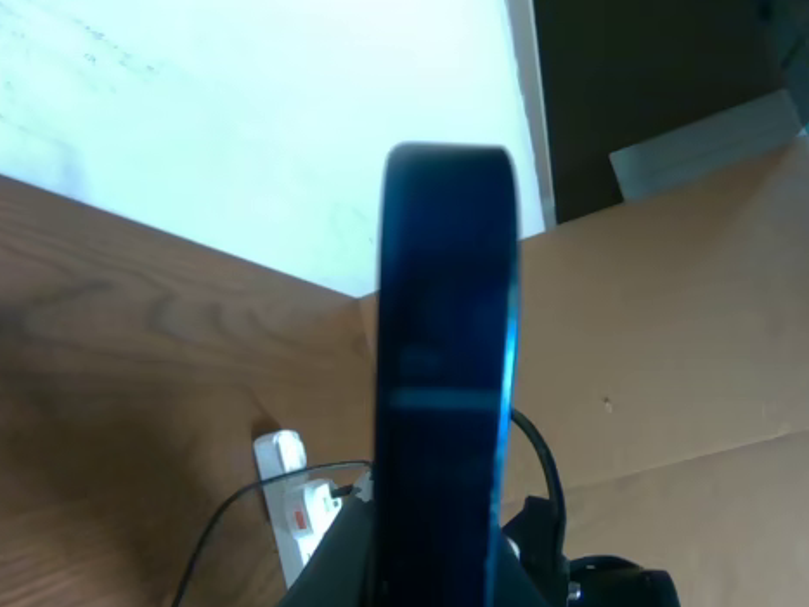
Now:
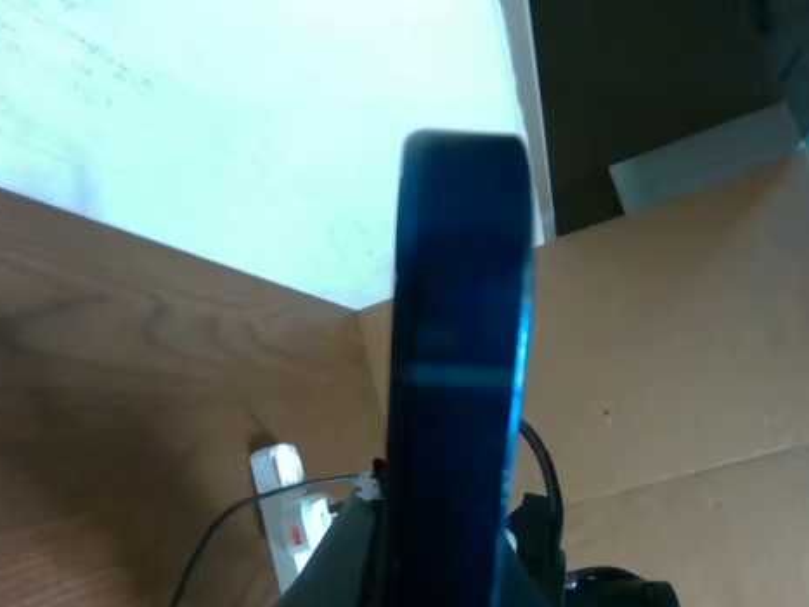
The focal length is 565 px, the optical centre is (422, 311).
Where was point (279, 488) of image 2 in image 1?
[283, 473]
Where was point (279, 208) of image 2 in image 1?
[281, 196]
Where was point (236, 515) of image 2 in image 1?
[241, 500]
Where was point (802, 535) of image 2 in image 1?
[798, 519]
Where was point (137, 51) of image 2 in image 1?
[141, 38]
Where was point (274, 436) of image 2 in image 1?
[277, 422]
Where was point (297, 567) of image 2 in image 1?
[300, 555]
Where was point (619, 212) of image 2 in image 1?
[618, 199]
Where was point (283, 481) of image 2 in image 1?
[286, 466]
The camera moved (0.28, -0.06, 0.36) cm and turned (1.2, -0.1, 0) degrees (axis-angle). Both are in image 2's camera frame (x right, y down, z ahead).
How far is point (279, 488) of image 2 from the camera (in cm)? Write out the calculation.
Same point in image 1: (283, 473)
Lens distortion: small
With the camera's turn undone = (283, 473) rotated by (-1.2, 0.1, 0) degrees = (283, 486)
Shift in x = 283 − 279 = 4 px, too small to triangulate
Depth by eye ≈ 55.3 cm
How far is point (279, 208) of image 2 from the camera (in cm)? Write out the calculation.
Same point in image 1: (281, 196)
Lens distortion: small
With the camera's turn undone = (281, 196) rotated by (-1.2, 0.1, 0) degrees = (283, 208)
Shift in x = 283 − 279 = 4 px, too small to triangulate
Depth by eye ≈ 54.1 cm
